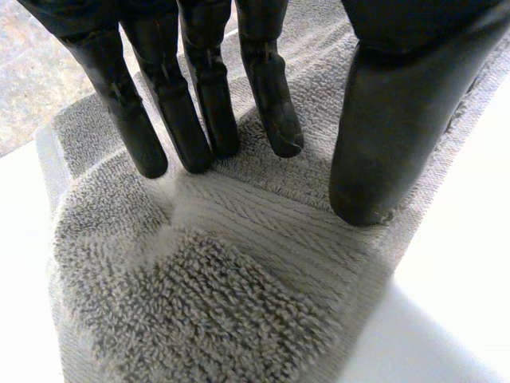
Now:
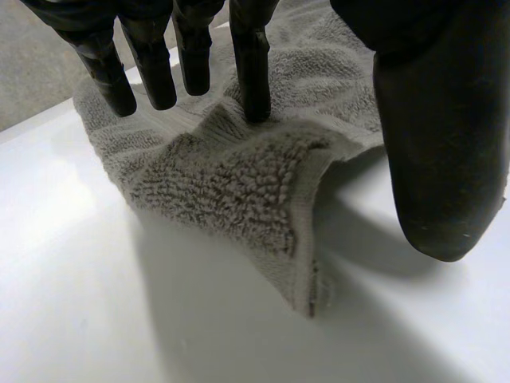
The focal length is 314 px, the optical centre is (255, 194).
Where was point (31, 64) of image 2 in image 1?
[28, 85]
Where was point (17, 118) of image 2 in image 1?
[14, 144]
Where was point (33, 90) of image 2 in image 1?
[31, 113]
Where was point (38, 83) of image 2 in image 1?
[36, 105]
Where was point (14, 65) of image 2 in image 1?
[10, 88]
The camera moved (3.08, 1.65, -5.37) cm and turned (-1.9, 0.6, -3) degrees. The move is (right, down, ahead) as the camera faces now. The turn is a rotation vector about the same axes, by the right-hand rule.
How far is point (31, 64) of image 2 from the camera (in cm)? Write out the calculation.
Same point in image 1: (28, 85)
Lens distortion: small
With the camera's turn undone = (28, 85) rotated by (1.9, -0.6, 3) degrees = (26, 60)
Shift in x = 26 - 31 = -5 px, too small to triangulate
Estimated depth ≈ 57.5 cm
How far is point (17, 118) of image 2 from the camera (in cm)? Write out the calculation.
Same point in image 1: (14, 144)
Lens distortion: small
With the camera's turn undone = (14, 144) rotated by (1.9, -0.6, 3) degrees = (10, 120)
Shift in x = 10 - 17 = -7 px, too small to triangulate
Estimated depth ≈ 59.9 cm
